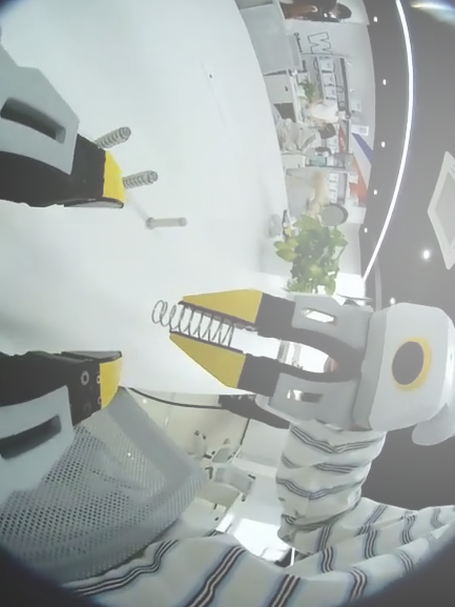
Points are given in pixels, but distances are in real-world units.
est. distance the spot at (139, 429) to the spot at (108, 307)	15.8 centimetres
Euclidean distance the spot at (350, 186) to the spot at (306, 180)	482.8 centimetres
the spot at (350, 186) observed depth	485.1 centimetres
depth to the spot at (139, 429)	23.3 centimetres
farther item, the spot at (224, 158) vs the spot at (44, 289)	The spot at (224, 158)
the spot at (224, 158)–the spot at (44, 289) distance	45.4 centimetres
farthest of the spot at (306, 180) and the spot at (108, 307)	The spot at (306, 180)
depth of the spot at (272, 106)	175.3 centimetres
